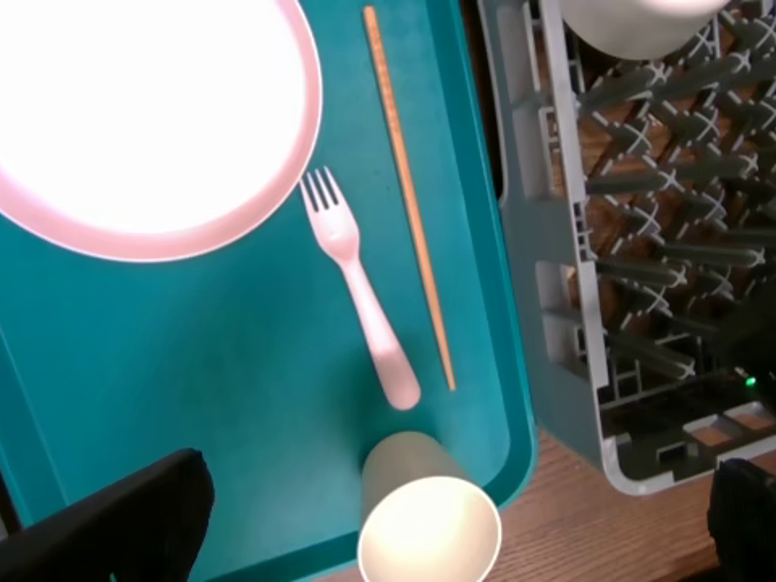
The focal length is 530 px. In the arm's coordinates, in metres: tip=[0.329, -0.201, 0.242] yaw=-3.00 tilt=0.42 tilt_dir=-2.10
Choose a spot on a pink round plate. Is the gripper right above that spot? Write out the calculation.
Pink round plate: at (131, 105)
Spot straight below the gripper: (356, 296)
Offset right in the picture ≈ -0.117 m
Offset up in the picture ≈ 0.107 m
Picture right, in the arm's axes = (cos(yaw), sin(yaw)) = (cos(-3.00), sin(-3.00)) = (-0.990, -0.141)
Picture up, in the arm's axes = (-sin(yaw), cos(yaw)) = (0.141, -0.990)
Move = offset right × picture right + offset up × picture up = -0.117 × (-0.990, -0.141) + 0.107 × (0.141, -0.990) = (0.131, -0.089) m
New position = tip + move = (0.329, -0.201) + (0.131, -0.089) = (0.460, -0.290) m
Distance to move = √(0.131² + (-0.089)²) = 0.158 m
Lined up (within 0.02 m)? 0.158 ≥ 0.02, so no
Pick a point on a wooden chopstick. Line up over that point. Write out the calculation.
Wooden chopstick: at (393, 113)
Spot straight below the gripper: (356, 296)
Offset right in the picture ≈ 0.024 m
Offset up in the picture ≈ 0.111 m
Picture right, in the arm's axes = (cos(yaw), sin(yaw)) = (cos(-3.00), sin(-3.00)) = (-0.990, -0.141)
Picture up, in the arm's axes = (-sin(yaw), cos(yaw)) = (0.141, -0.990)
Move = offset right × picture right + offset up × picture up = 0.024 × (-0.990, -0.141) + 0.111 × (0.141, -0.990) = (-0.008, -0.113) m
New position = tip + move = (0.329, -0.201) + (-0.008, -0.113) = (0.321, -0.314) m
Distance to move = √((-0.008)² + (-0.113)²) = 0.113 m
Lined up before moving (within 0.02 m)? 0.113 ≥ 0.02, so no
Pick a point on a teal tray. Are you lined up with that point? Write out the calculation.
Teal tray: at (131, 362)
Spot straight below the gripper: (356, 296)
Offset right in the picture ≈ -0.128 m
Offset up in the picture ≈ -0.036 m
Picture right, in the arm's axes = (cos(yaw), sin(yaw)) = (cos(-3.00), sin(-3.00)) = (-0.990, -0.141)
Picture up, in the arm's axes = (-sin(yaw), cos(yaw)) = (0.141, -0.990)
Move = offset right × picture right + offset up × picture up = -0.128 × (-0.990, -0.141) + (-0.036) × (0.141, -0.990) = (0.122, 0.054) m
New position = tip + move = (0.329, -0.201) + (0.122, 0.054) = (0.451, -0.147) m
Distance to move = √(0.122² + 0.054²) = 0.133 m
Lined up (within 0.02 m)? 0.133 ≥ 0.02, so no
